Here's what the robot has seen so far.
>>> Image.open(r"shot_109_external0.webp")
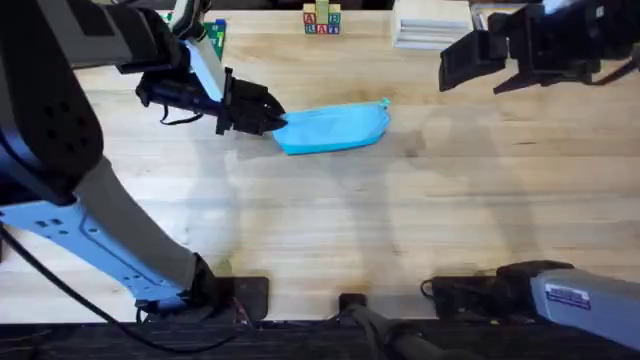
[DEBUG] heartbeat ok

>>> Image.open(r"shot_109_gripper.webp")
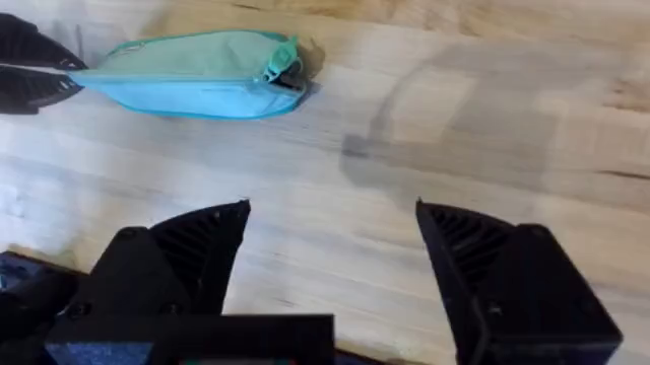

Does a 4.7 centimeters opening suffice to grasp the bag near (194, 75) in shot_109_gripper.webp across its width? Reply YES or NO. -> NO
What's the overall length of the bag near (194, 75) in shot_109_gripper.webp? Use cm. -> ~22.0 centimeters
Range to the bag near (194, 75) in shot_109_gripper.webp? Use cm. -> ~32.3 centimeters
